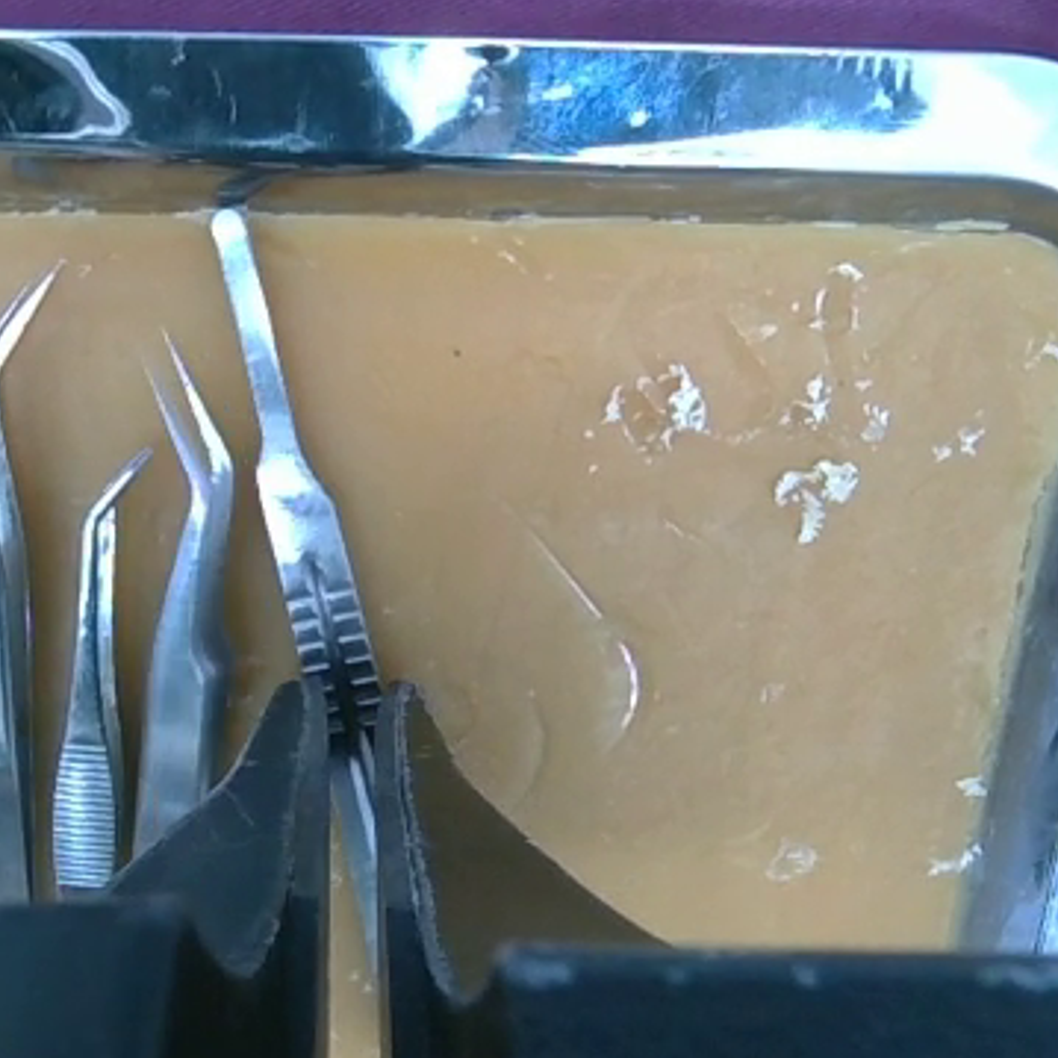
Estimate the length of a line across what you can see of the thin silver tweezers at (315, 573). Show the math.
True span ≈ 7.5 cm
Opposite edges: (227, 206), (371, 802)
Span in the image = √((371 - 227)² + (802 - 206)²) = 613 px
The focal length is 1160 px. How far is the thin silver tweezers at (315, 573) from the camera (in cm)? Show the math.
Distance = focal length × true span / span in the image = 1160 × 7.5 / 613 = 14.2 cm
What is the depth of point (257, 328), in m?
0.135
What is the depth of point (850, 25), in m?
0.131
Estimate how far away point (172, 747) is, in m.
0.148
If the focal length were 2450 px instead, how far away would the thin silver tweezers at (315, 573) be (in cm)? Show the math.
Distance = focal length × true span / span in the image = 2450 × 7.5 / 613 = 30.0 cm
